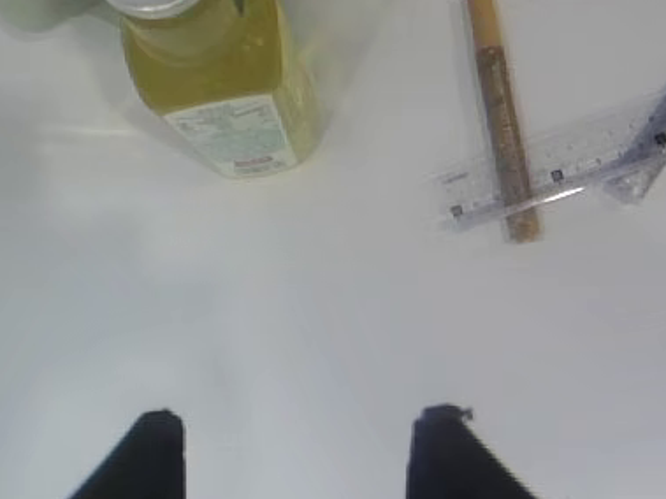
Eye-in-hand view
Q: lateral offset of the bottle near (213, 64) from the end effector's fingertips.
2.7 centimeters to the left

How far ahead of the fingertips, along the approach axis, is the bottle near (213, 64)?
20.9 centimeters

Which direction, up or down in its own view, must the hand go to point right at the bottle near (213, 64)?
up

